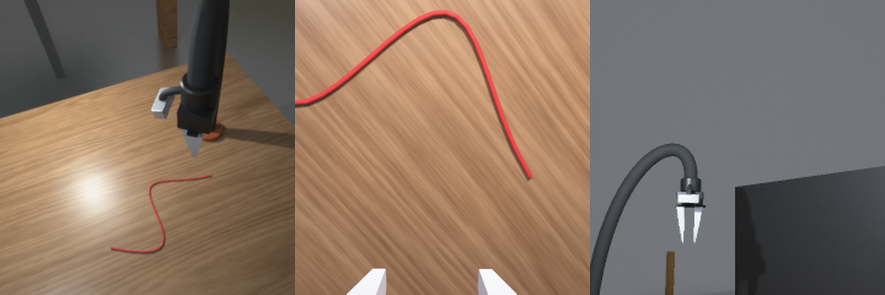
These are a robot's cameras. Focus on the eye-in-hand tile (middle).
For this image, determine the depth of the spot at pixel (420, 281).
39.9 centimetres or so.
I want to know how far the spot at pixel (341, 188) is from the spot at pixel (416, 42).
That's roughly 16.8 centimetres.
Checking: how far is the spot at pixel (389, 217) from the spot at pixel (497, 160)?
About 12.9 centimetres apart.
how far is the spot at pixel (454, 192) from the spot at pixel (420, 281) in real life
10.8 centimetres
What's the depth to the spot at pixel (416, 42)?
Depth: 35.3 centimetres.
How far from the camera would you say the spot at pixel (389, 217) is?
Approximately 38.4 centimetres.
